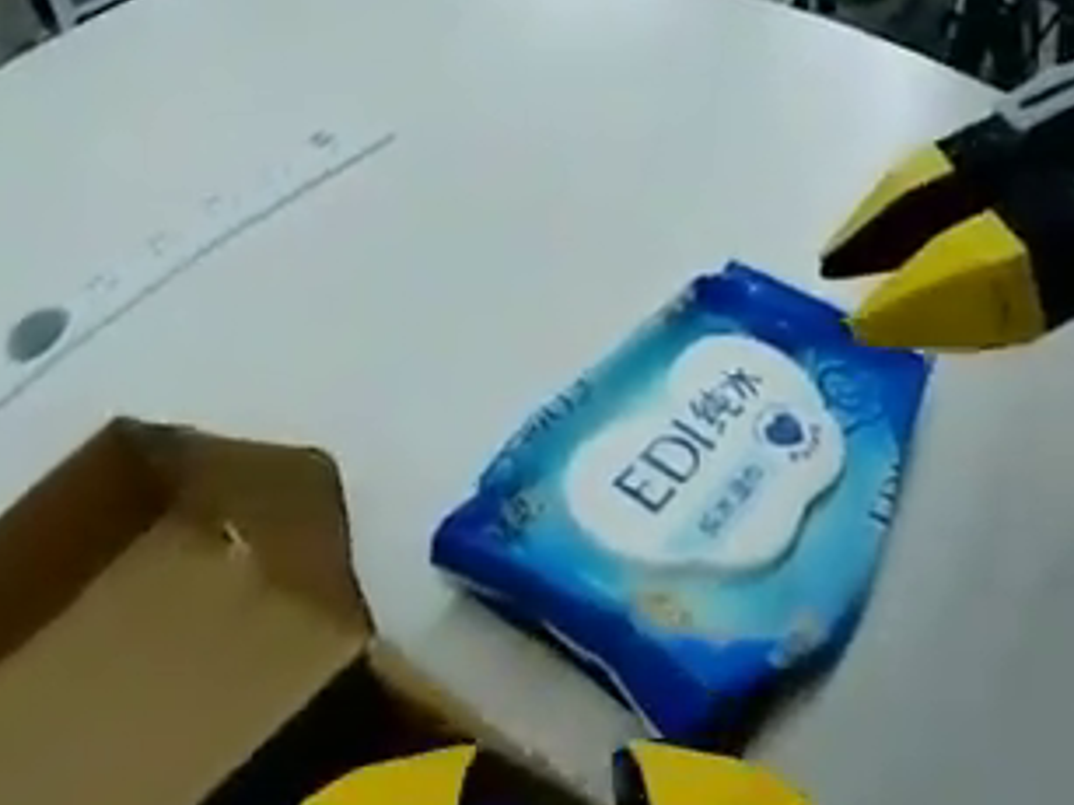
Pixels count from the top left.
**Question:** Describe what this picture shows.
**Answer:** A blue pack of wipes lies on a white table beside an open cardboard box, with yellow-tipped grippers at the right and bottom edges.

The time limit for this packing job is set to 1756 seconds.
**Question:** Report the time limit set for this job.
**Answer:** The time limit is 1756 seconds.

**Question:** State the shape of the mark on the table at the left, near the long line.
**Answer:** The mark is a round spot that looks oval from this angle.

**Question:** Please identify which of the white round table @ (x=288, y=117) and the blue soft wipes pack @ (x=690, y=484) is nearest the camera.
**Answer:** blue soft wipes pack

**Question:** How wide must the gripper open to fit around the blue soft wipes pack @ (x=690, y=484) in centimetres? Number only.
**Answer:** 11.9

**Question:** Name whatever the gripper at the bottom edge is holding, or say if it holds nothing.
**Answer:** Nothing

